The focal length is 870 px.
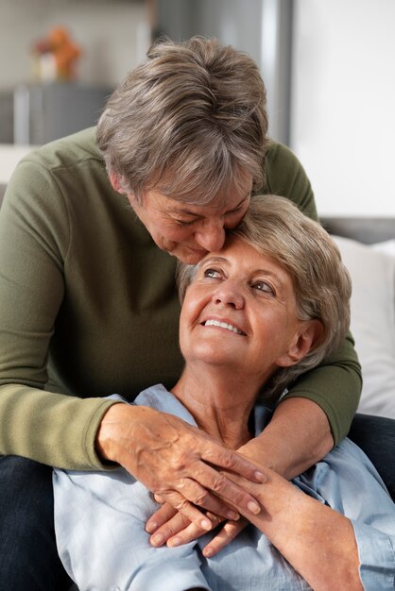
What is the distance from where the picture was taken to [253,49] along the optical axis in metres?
4.95

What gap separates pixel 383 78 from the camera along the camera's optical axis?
13.8 ft

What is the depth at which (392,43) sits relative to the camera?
4.18m

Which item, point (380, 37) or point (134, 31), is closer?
point (380, 37)

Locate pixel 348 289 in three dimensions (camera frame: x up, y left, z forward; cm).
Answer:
(1, -31, 176)

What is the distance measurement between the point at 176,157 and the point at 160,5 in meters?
4.58

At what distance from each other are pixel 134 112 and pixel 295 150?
3.49 metres

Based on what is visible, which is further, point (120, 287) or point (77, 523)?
point (120, 287)

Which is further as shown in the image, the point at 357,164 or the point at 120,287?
the point at 357,164

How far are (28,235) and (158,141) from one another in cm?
39

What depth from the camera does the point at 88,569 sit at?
1.43 m

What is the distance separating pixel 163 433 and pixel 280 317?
0.36m

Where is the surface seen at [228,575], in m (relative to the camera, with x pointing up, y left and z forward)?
(-0.46, -0.05, 1.45)

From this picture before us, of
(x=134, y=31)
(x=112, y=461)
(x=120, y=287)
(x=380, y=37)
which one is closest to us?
(x=112, y=461)

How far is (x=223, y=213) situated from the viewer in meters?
1.53

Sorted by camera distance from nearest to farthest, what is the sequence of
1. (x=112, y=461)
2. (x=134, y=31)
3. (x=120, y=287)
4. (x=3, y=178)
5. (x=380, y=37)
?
1. (x=112, y=461)
2. (x=120, y=287)
3. (x=3, y=178)
4. (x=380, y=37)
5. (x=134, y=31)

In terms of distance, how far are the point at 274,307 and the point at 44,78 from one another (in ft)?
17.3

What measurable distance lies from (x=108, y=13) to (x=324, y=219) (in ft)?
13.4

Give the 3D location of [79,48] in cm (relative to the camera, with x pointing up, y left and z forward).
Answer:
(190, 90, 669)

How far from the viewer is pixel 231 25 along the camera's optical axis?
5.08 m

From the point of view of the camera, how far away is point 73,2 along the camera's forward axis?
6.90 meters

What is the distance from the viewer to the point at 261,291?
1646 millimetres

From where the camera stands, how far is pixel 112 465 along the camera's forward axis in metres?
1.48
